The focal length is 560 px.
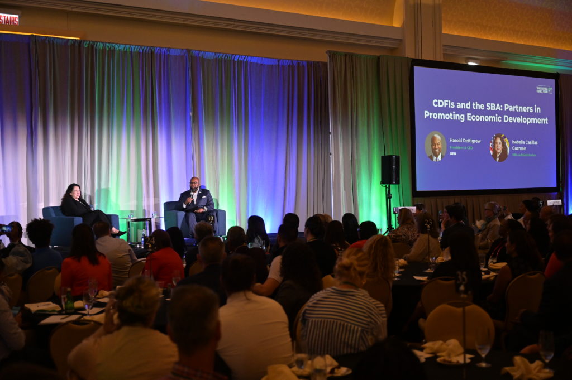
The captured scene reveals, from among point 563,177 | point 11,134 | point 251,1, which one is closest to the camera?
point 11,134

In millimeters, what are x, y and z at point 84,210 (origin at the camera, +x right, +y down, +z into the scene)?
(-3091, 316, 8508)

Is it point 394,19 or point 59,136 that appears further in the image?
point 394,19

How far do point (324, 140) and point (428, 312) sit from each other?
23.9ft

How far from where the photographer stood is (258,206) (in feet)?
34.3

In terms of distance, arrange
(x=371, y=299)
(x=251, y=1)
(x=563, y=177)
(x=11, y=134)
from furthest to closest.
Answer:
(x=563, y=177)
(x=251, y=1)
(x=11, y=134)
(x=371, y=299)

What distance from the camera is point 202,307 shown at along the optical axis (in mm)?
1788

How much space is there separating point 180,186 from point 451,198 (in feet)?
18.8

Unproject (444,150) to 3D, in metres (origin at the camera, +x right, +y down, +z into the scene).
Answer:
(3.35, -0.82, 11.71)

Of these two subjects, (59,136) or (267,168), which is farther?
(267,168)

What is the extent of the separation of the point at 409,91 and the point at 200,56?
4.34 metres

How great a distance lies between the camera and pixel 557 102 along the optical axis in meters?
13.2

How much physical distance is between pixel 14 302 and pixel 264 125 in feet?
21.7

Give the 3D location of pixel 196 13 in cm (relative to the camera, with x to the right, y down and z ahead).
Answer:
(-155, -304, 959)

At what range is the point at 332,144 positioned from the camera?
35.6 feet

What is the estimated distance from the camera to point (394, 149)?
11.3 m

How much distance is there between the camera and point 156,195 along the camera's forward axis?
961 centimetres

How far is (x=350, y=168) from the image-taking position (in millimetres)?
10875

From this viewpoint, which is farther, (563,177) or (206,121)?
(563,177)

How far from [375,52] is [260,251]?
25.9 ft

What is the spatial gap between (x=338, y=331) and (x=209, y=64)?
8.09 m

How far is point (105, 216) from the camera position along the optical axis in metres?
8.67

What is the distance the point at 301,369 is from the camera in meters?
2.17
